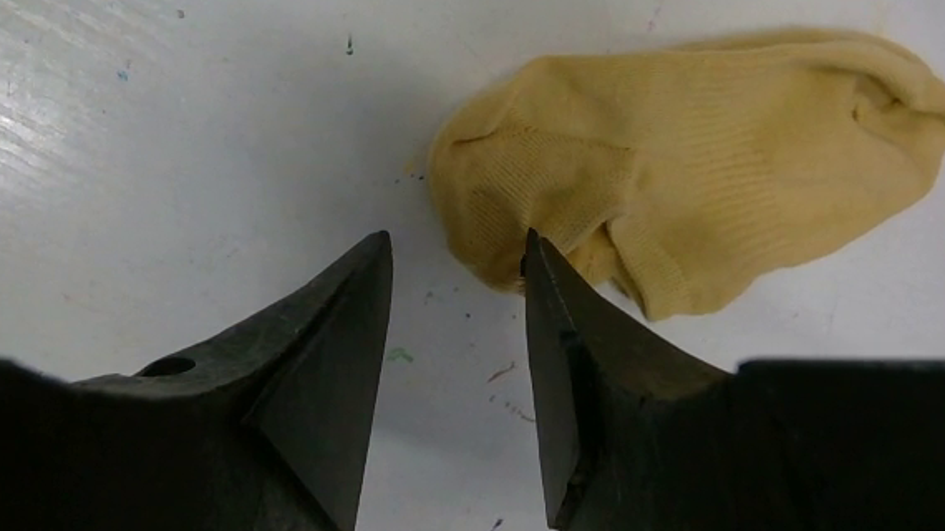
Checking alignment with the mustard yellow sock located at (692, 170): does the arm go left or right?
Right.
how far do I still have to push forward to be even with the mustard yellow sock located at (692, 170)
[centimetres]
Estimated 3.3 cm.
